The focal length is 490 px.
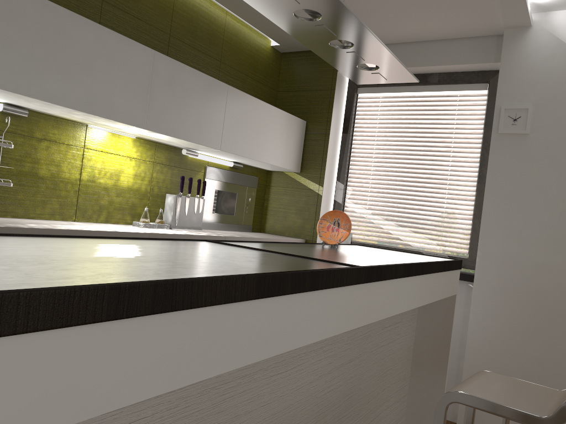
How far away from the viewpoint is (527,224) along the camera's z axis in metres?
3.09

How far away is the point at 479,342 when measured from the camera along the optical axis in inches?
126

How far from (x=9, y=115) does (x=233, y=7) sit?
1.74 meters

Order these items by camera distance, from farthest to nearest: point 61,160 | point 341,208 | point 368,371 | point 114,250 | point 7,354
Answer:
point 341,208
point 61,160
point 368,371
point 114,250
point 7,354

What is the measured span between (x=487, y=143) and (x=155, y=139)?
230 centimetres

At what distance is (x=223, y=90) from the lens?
10.3ft

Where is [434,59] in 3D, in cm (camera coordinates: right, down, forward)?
(111, -111, 358)

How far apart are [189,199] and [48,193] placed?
0.92m

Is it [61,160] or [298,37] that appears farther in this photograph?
[61,160]

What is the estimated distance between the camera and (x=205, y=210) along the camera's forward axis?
3.62 metres

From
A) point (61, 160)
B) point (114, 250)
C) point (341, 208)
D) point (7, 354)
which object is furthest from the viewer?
point (341, 208)

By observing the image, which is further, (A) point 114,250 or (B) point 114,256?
(A) point 114,250

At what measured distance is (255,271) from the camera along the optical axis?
3.65ft

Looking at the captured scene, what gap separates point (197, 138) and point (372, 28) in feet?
5.04

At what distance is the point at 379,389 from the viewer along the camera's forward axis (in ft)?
7.98

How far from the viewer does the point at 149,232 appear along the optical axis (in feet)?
8.63

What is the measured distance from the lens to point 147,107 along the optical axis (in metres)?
2.64

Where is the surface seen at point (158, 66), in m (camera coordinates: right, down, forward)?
(-0.68, -0.80, 2.68)

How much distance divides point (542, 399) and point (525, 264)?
156 centimetres

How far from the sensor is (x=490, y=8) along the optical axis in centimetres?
298

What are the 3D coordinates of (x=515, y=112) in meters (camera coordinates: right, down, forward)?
(1.50, -0.64, 3.16)

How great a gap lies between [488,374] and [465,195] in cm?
191

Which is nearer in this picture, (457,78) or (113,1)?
(113,1)
